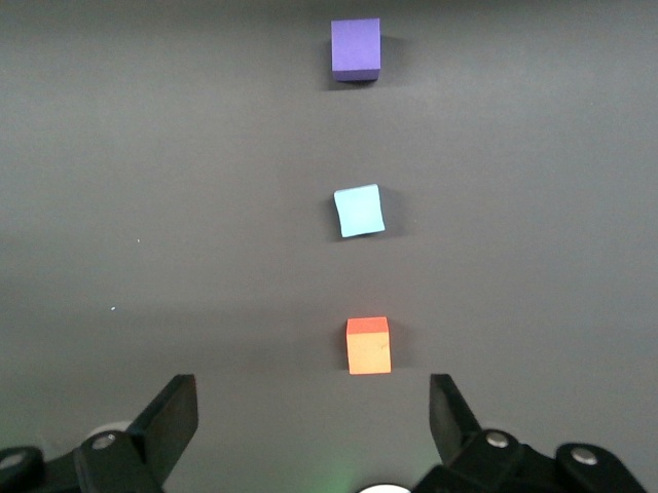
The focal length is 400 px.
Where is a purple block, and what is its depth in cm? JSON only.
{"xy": [355, 38], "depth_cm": 49.8}
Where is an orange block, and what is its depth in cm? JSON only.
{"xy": [368, 344], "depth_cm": 57.2}
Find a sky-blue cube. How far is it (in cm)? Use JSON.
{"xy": [357, 204], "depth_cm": 54.1}
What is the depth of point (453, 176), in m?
0.575
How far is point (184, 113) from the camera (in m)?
0.585
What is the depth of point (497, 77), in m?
0.546
